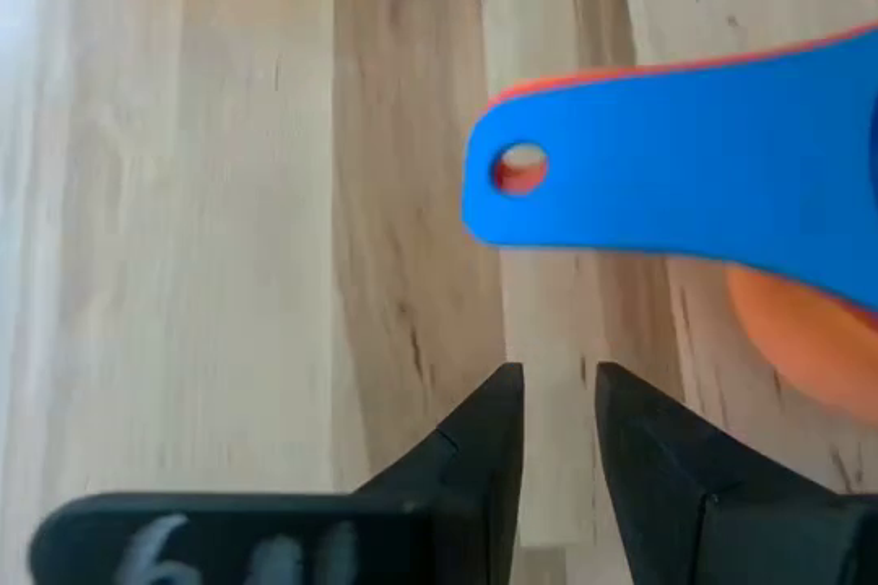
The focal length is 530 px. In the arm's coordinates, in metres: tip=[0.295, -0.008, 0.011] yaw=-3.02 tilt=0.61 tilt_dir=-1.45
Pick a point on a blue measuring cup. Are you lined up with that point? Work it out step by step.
Blue measuring cup: pixel (823, 164)
Where the gripper would land if it went straight down: (558, 397)
Error right in the picture: about 0.038 m
Error up in the picture: about 0.032 m
Picture right, in the arm's axes = (cos(yaw), sin(yaw)) = (cos(-3.02), sin(-3.02)) = (-0.993, -0.121)
Picture up, in the arm's axes = (-sin(yaw), cos(yaw)) = (0.121, -0.993)
Move = error right * picture right + error up * picture up = 0.038 * (-0.993, -0.121) + 0.032 * (0.121, -0.993) = (-0.034, -0.036) m
Target = tip + move = (0.295, -0.008) + (-0.034, -0.036) = (0.261, -0.044) m
Distance to move = sqrt((-0.034)^2 + (-0.036)^2) = 0.050 m
Lined up (within 0.02 m)? 0.050 >= 0.02, so no
